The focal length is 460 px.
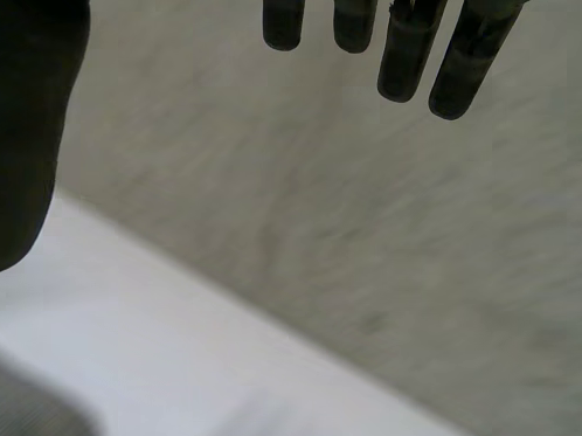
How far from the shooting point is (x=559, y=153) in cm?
55.0

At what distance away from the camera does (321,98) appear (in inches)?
24.96

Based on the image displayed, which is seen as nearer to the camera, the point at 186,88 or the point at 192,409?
the point at 192,409

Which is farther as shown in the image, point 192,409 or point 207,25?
point 207,25

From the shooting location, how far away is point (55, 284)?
529 mm

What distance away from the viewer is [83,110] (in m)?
0.766

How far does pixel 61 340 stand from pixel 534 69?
1.986ft

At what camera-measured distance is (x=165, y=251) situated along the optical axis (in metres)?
0.726

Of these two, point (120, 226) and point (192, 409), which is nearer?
point (192, 409)

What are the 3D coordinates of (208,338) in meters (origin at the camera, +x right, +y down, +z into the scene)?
(-0.102, 0.149, 0.566)

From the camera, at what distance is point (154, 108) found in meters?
0.720

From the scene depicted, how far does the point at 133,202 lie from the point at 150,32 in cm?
27.4

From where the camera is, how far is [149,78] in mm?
720

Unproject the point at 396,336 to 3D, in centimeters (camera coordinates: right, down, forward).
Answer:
(14.0, 15.7, 62.2)

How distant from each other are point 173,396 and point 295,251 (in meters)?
0.275

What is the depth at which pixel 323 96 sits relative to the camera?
2.078ft

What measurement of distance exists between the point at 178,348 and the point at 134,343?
0.050 metres

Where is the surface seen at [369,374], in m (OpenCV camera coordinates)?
(0.107, 0.213, 0.636)

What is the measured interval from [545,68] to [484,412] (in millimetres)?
424

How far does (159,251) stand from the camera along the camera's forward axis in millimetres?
726

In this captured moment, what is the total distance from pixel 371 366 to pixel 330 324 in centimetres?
7.8
